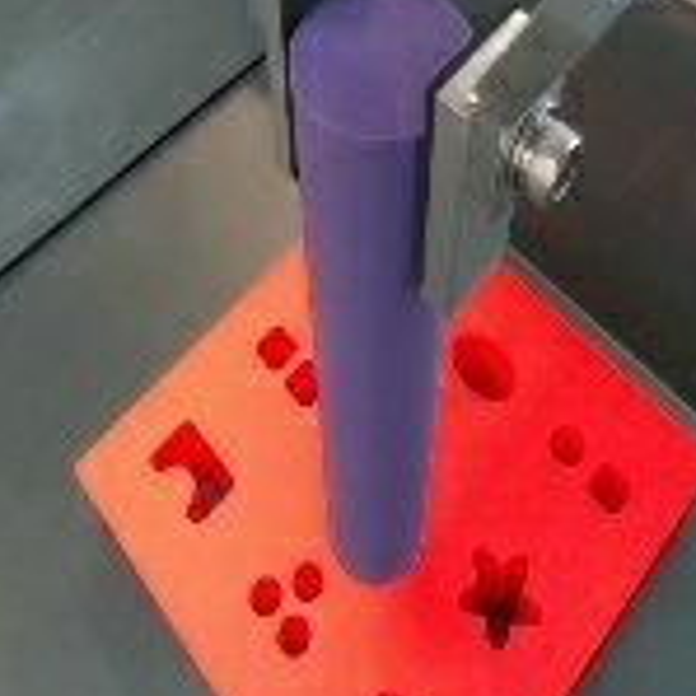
the peg located at (362, 319) distance to camera (centimeters): 15.0
the surface at (534, 432) distance to camera (centimeters): 36.4
the surface at (693, 492) distance to camera (centimeters): 34.4
the surface at (614, 179) distance to camera (centimeters): 40.6
